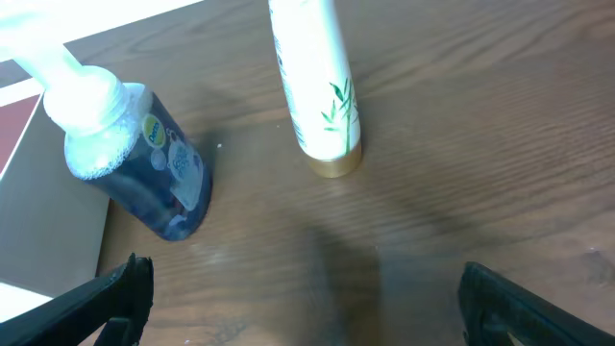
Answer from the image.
[INFO] sideways alignment to the bottle near 312,61: 4 mm to the right
[INFO] fingers to the bottle near 312,61 forward along the gripper's pointing direction: 110 mm
[INFO] Own-frame vertical gripper shift toward the bottle near 312,61: up
